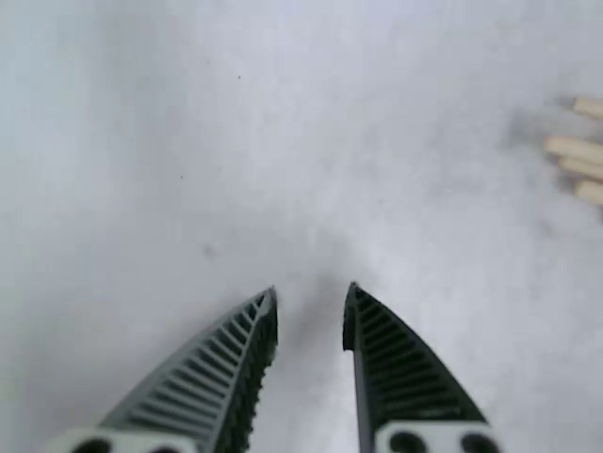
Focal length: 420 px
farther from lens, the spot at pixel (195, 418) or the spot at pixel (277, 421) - the spot at pixel (277, 421)
